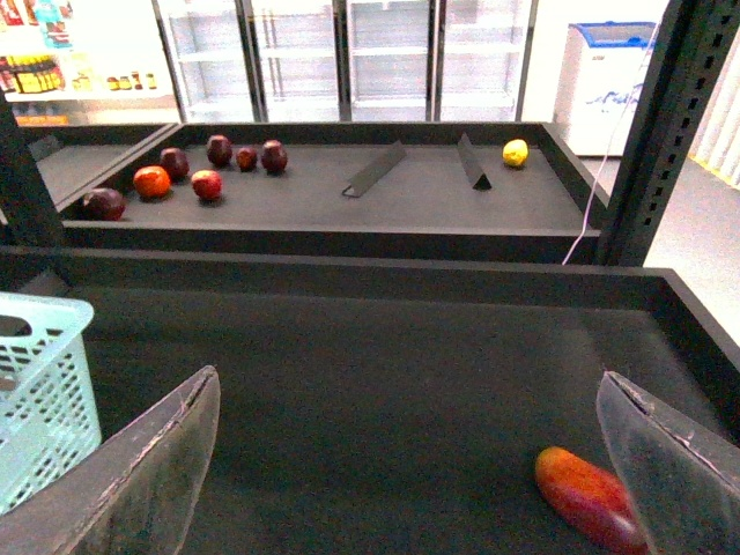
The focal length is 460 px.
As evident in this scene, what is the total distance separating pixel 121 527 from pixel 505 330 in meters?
0.71

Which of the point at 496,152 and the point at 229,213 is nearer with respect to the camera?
the point at 229,213

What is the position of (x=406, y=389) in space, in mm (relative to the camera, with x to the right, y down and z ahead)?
(50, 146, 635)

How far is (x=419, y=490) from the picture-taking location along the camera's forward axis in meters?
0.51

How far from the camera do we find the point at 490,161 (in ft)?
4.47

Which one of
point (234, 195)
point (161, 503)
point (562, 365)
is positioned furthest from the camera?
point (234, 195)

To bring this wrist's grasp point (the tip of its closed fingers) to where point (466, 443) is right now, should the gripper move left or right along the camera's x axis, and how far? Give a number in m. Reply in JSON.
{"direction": "right", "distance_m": 0.109}

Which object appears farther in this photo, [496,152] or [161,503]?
[496,152]

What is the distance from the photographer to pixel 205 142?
1538mm

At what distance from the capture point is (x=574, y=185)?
1.13m

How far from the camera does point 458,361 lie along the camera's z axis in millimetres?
678

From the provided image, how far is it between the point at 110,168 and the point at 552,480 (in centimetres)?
122.0

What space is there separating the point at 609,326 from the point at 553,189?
1.771 ft

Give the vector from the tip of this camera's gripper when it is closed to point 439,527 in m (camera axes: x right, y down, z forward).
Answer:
(0.064, 0.229, 0.370)

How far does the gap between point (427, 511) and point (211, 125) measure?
1413 millimetres

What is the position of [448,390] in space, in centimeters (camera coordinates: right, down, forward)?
(10.7, 14.7, 63.1)

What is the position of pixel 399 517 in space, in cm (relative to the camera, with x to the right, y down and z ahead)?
(3.1, 24.7, 48.2)

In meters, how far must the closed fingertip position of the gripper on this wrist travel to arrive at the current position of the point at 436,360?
0.59

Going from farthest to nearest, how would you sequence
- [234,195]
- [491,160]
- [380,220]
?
[491,160], [234,195], [380,220]

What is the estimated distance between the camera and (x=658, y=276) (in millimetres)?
738

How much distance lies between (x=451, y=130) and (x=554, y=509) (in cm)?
124.4

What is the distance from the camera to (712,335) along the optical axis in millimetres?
619

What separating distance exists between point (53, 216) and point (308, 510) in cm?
77.6

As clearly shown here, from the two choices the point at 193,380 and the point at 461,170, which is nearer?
the point at 193,380

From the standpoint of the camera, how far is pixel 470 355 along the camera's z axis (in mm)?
687

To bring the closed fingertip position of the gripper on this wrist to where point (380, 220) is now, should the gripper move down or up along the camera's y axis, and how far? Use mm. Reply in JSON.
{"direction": "up", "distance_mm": 165}

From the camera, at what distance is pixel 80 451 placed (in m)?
0.51
